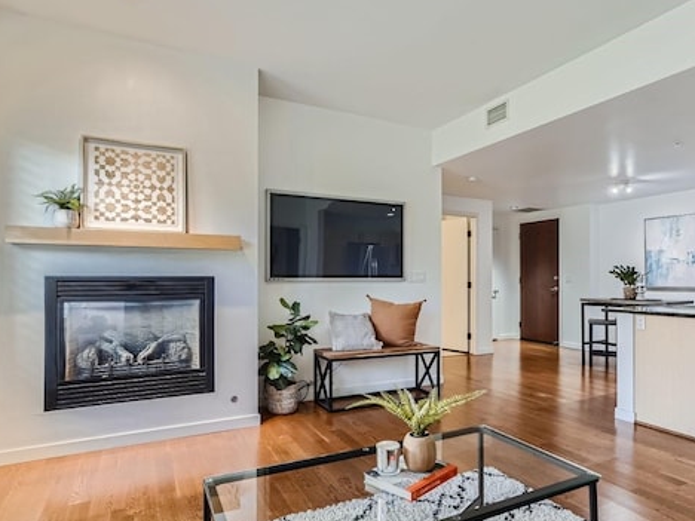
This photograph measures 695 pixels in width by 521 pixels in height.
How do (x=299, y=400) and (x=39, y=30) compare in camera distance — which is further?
(x=299, y=400)

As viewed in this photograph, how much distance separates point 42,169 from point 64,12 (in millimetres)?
951

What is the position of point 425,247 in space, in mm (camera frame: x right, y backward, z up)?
(811, -4713, 135)

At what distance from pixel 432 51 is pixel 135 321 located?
107 inches

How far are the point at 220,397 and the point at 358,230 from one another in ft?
6.26

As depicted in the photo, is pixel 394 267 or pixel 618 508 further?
pixel 394 267

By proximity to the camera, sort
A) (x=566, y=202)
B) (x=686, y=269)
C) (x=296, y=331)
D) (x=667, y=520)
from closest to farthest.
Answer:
(x=667, y=520)
(x=296, y=331)
(x=686, y=269)
(x=566, y=202)

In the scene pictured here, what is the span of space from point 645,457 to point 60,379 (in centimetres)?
364

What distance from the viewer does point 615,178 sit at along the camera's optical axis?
5397mm

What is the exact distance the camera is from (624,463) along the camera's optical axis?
259cm

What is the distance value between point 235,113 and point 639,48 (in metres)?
2.73

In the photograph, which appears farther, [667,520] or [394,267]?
[394,267]

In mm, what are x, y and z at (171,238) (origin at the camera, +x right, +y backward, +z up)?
(-1135, -3080, 141)

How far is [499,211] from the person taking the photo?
847 cm

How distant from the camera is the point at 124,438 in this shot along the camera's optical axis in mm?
3092

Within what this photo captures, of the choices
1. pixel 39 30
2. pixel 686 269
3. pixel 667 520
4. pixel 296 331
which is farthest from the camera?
pixel 686 269

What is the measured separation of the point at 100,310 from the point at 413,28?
268cm

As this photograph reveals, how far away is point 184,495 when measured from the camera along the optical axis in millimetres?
2359

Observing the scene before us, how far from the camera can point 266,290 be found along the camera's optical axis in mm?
3964

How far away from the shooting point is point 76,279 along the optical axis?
9.79ft

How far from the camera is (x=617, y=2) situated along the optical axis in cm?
253

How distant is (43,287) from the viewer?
294 centimetres

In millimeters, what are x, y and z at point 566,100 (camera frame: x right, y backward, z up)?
(1573, -3256, 1147)
